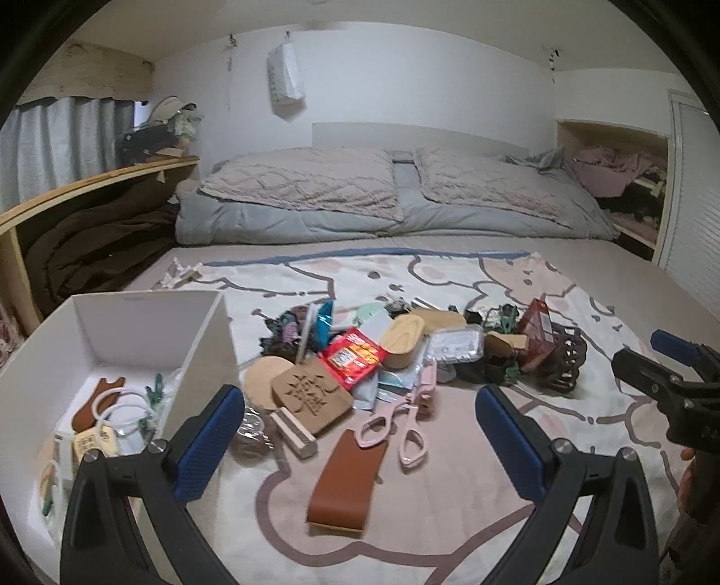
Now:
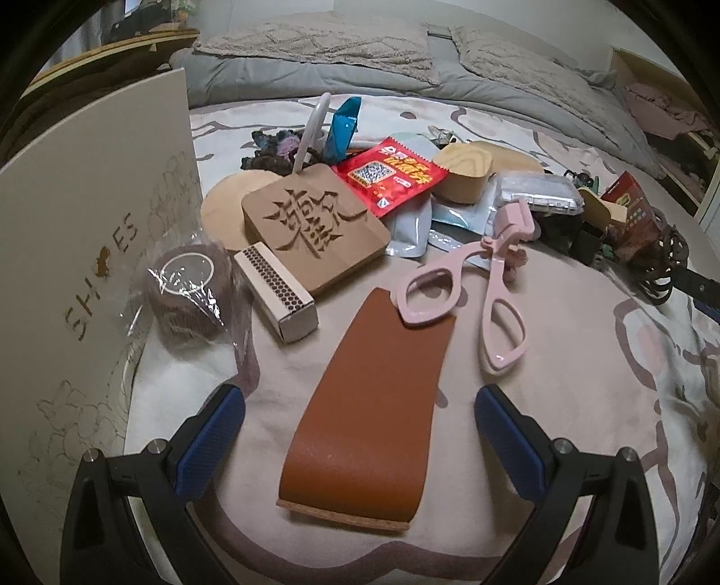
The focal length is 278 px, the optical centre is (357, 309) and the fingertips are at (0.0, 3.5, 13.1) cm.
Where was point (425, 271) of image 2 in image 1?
[372, 419]
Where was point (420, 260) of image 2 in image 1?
[371, 410]
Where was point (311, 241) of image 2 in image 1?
[311, 406]
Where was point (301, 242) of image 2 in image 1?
[306, 407]
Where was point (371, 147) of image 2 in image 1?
[342, 333]
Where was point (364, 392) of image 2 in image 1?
[340, 477]
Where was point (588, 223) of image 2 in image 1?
[495, 356]
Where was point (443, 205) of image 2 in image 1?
[387, 371]
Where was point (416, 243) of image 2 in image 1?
[369, 400]
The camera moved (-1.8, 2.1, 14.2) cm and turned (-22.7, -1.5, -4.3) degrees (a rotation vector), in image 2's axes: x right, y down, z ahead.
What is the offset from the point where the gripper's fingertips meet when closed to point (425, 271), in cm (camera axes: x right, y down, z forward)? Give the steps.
Match in image 1: (372, 419)
Lens distortion: small
Without the rotation = (372, 419) rotated by (22.7, 1.5, 4.3) degrees = (374, 305)
Disparity in x = 374 - 425 = -51 px
Pixels from centre = 374 - 357 = 17 px
Depth = (focal length × move right - pixels from centre × move ahead) / disparity = (278 × (-1.8) - 17 × 14.2) / (-51) = (-500.4 - 241.4) / (-51) = -741.8 / (-51) = 14.5 cm
Right of the camera ≈ 3.7 cm
Down from the camera ≈ -2.0 cm
From the fingertips = (right, down, depth) - fingertips = (3.7, -2.0, 14.5) - (0.0, 3.5, 13.1) = (3.7, -5.5, 1.4) cm
Between the fingers? no
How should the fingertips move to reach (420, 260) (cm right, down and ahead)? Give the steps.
Match in image 1: (371, 410)
Lens distortion: small
Without the rotation = (371, 410) rotated by (22.7, 1.5, 4.3) degrees = (374, 297)
Disparity in x = 374 - 420 = -46 px
Pixels from centre = 374 - 357 = 17 px
Depth = (focal length × move right - pixels from centre × move ahead) / disparity = (278 × (-1.8) - 17 × 14.2) / (-46) = (-500.4 - 241.4) / (-46) = -741.8 / (-46) = 16.1 cm
Right of the camera ≈ 3.8 cm
Down from the camera ≈ -2.9 cm
From the fingertips = (right, down, depth) - fingertips = (3.8, -2.9, 16.1) - (0.0, 3.5, 13.1) = (3.8, -6.4, 3.0) cm
Between the fingers? no
